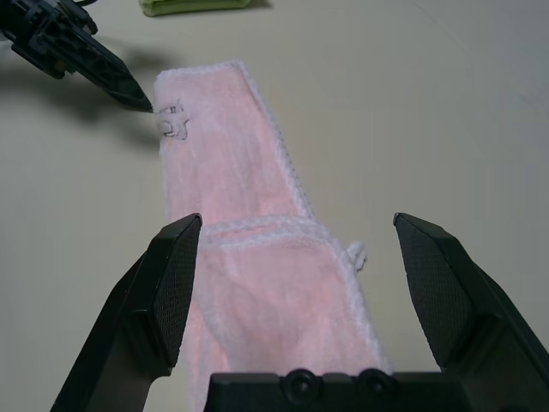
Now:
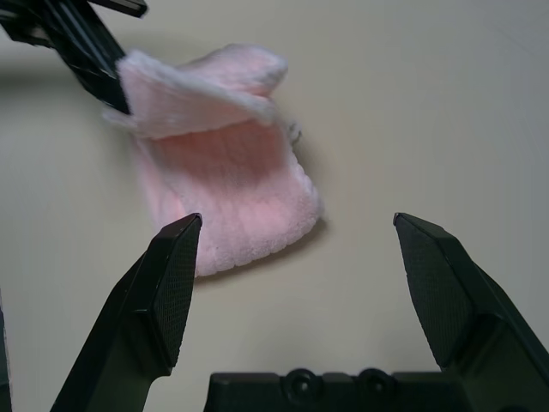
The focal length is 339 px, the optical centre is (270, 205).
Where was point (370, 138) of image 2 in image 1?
hidden
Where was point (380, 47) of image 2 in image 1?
[417, 123]
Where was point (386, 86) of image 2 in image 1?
[423, 168]
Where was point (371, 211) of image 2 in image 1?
[402, 315]
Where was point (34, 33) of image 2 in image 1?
moved
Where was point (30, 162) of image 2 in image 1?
[30, 221]
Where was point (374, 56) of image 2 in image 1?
[411, 132]
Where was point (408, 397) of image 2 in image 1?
on the gripper
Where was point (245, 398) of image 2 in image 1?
on the gripper
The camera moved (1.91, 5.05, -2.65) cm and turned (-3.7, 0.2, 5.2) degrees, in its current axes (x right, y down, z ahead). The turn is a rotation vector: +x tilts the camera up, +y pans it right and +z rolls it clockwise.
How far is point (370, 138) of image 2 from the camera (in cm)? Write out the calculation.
Match in image 1: hidden, so can't triangulate
Estimated depth ~ 30.5 cm
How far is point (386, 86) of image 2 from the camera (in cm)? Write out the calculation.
Match in image 1: (423, 168)
Lens distortion: small
Corrected for the turn = (423, 168) rotated by (3.7, -0.2, -5.2) degrees = (418, 132)
Shift in y = 132 - 86 = 46 px
Pixels from centre = 132 - 205 = -73 px
Depth = (focal length * move down - pixels from centre * move ahead) / shift = (339 * 5.05 - (-73) * (-2.65)) / 46 = (1711.95 - 193.45) / 46 = 1518.5 / 46 = 33.0 cm
